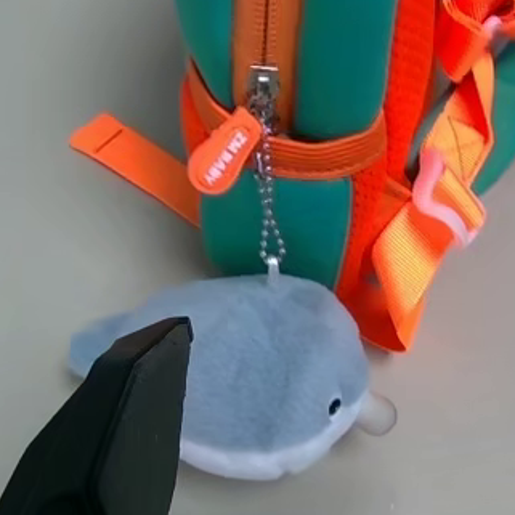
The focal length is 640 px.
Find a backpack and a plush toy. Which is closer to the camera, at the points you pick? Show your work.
Backpack: pixel (368, 85), depth ≈ 17.9 cm
Plush toy: pixel (279, 369), depth ≈ 20.7 cm
Comparison: 17.9 < 20.7
Answer: backpack
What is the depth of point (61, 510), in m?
0.08
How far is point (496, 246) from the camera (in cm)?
31.1
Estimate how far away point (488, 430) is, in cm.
26.0
